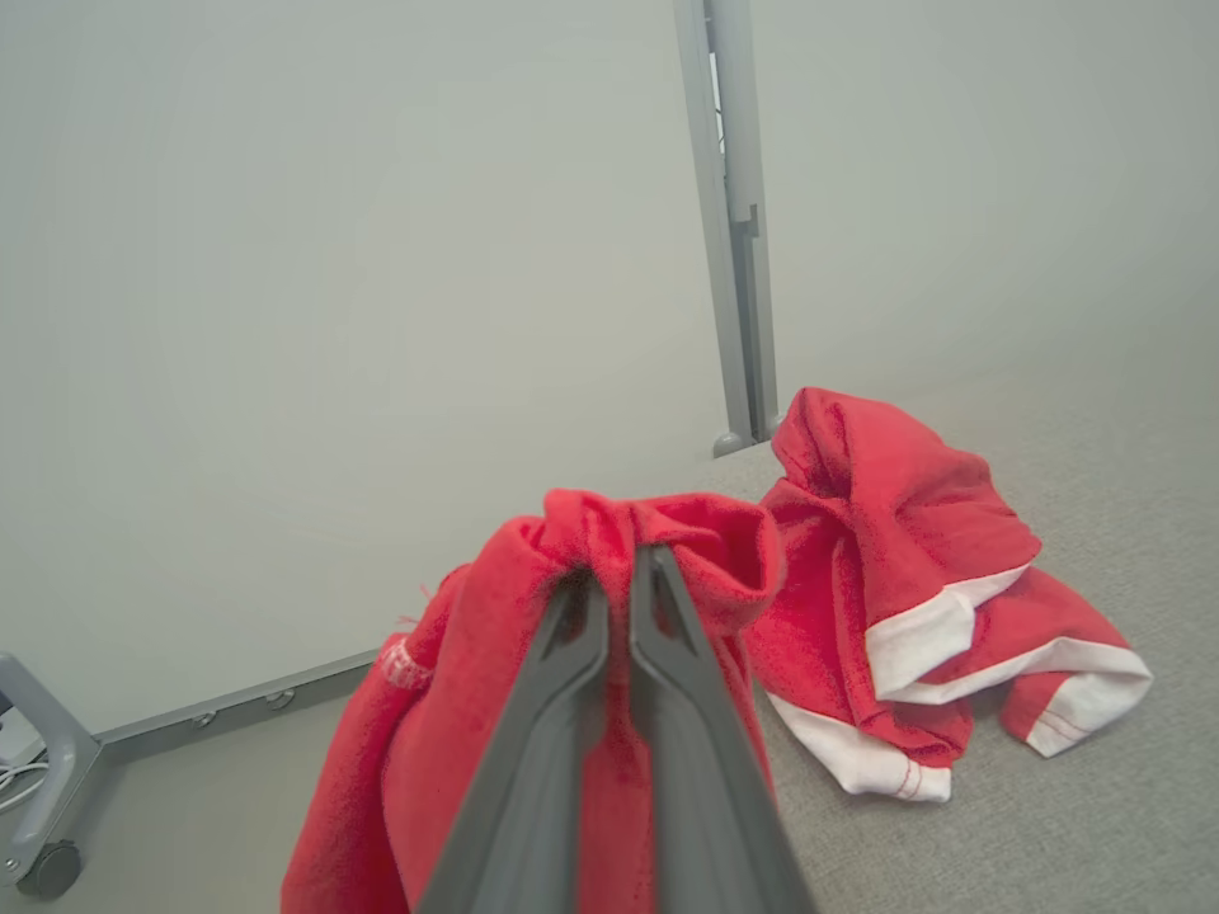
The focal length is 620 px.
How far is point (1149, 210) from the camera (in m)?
0.785
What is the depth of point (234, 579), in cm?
75.7
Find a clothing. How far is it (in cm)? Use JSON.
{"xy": [919, 617], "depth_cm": 23.5}
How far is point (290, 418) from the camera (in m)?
0.683
